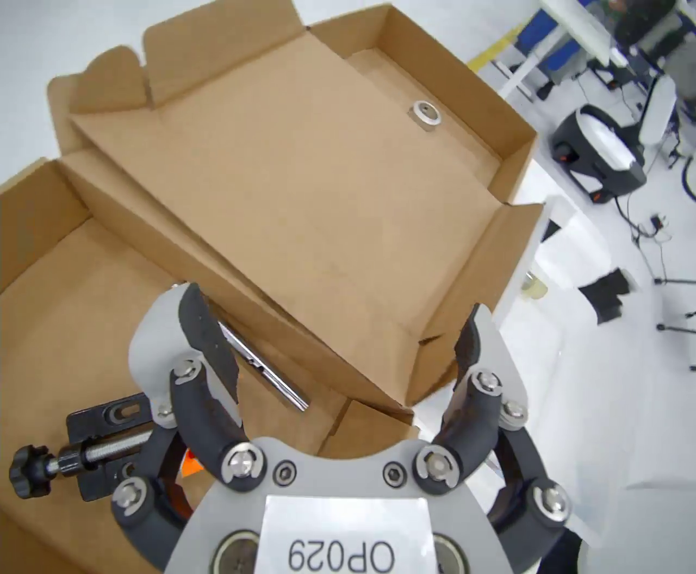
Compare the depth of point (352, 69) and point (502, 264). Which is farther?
point (352, 69)

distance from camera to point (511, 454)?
72 mm

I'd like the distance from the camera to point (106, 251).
213 mm

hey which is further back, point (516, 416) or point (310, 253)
point (310, 253)

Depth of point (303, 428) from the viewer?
221 mm

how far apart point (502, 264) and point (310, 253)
166 mm

